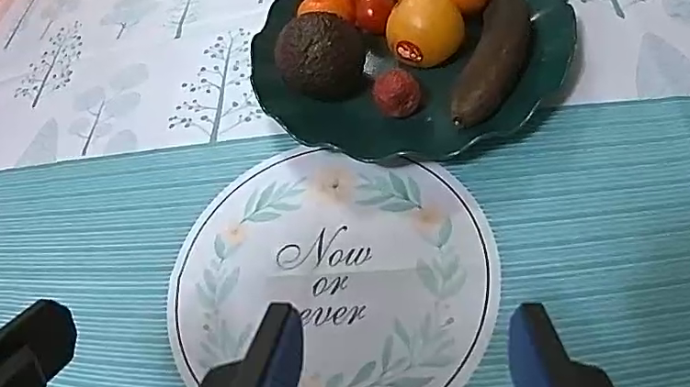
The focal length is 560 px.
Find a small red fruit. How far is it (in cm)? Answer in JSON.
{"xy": [394, 92], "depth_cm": 36.2}
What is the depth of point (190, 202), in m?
0.372
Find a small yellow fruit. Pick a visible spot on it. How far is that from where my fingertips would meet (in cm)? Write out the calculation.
Where the fingertips would meet: at (409, 325), depth ~ 12.9 cm
Small yellow fruit: at (425, 26), depth ~ 37.0 cm
Ahead = object depth - fingertip depth = 37.0 - 12.9 = 24.1 cm
Right of the fingertips ~ 1.3 cm
Down from the fingertips ~ -13.4 cm
Total distance = sqrt(ahead**2 + right**2 + down**2) = sqrt(24.1**2 + 1.3**2 + (-13.4)**2) = 27.6 cm
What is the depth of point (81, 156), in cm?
41.6
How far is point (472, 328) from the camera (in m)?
0.295
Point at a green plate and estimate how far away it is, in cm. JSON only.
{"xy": [354, 125], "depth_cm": 38.1}
